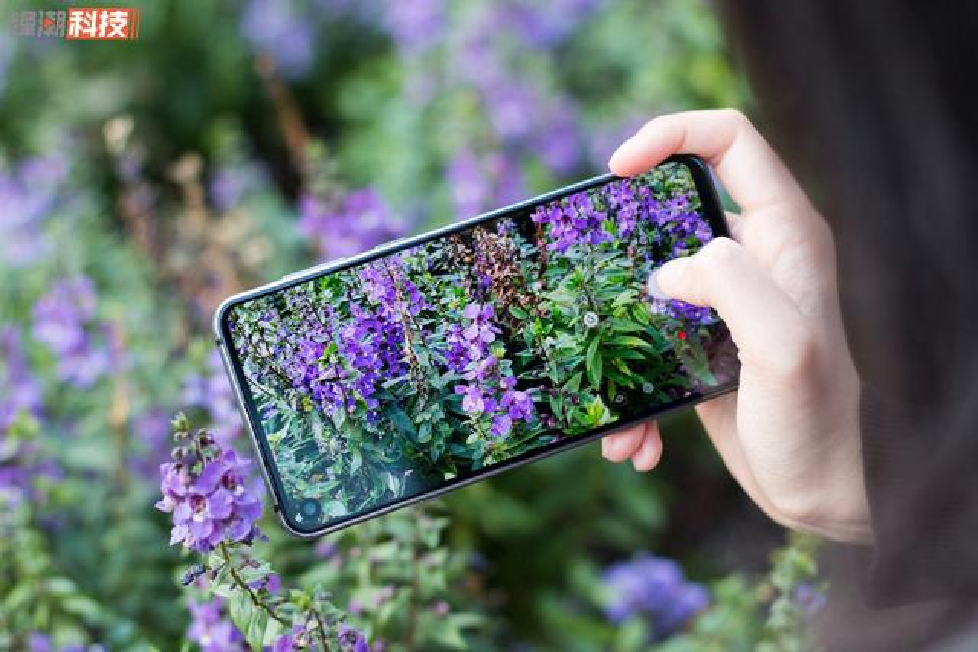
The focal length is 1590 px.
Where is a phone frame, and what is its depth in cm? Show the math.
Location: (398, 246)
Endpoints: (251, 434), (728, 228)
Span in pixels = √((728 − 251)² + (434 − 228)²) = 520 px
Real span ≈ 15.7 cm
Distance = focal length × real span ÷ span in pixels = 1590 × 15.7 ÷ 520 = 48.0 cm
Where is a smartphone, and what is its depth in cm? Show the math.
Location: (476, 344)
Endpoints: (251, 431), (723, 234)
Span in pixels = √((723 − 251)² + (431 − 234)²) = 511 px
Real span ≈ 15.9 cm
Distance = focal length × real span ÷ span in pixels = 1590 × 15.9 ÷ 511 = 49.5 cm
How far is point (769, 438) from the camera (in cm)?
47.2
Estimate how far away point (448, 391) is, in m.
0.495
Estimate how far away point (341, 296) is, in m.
0.487
